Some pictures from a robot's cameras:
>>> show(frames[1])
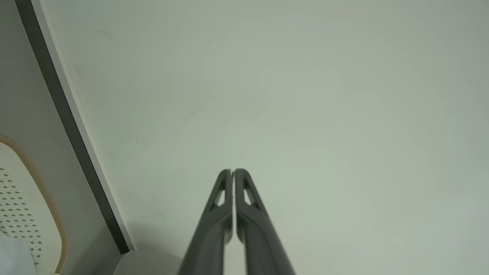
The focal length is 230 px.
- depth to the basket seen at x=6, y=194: 13.6 inches
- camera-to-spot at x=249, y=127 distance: 24.2 inches
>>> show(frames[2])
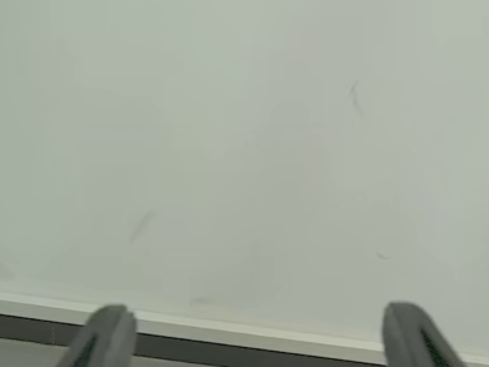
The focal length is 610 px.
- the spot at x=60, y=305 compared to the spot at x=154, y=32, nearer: the spot at x=154, y=32
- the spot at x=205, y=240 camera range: 27.1 inches
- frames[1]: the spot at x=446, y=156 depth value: 26.2 inches
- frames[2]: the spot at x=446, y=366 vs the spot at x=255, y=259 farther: the spot at x=255, y=259
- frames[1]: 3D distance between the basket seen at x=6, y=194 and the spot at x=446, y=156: 41.5 inches
